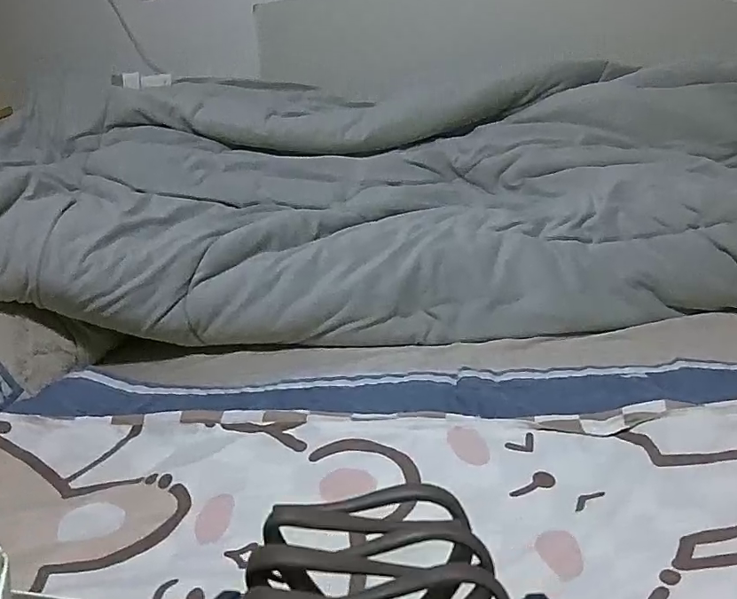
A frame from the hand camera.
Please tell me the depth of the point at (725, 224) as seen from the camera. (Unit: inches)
27.2 in.
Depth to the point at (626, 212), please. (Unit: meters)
0.720 m.
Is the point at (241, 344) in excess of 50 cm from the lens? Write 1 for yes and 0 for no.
1
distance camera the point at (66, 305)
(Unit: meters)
0.722 m.
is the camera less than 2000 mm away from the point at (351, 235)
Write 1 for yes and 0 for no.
1
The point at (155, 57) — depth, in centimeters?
118.8 cm.
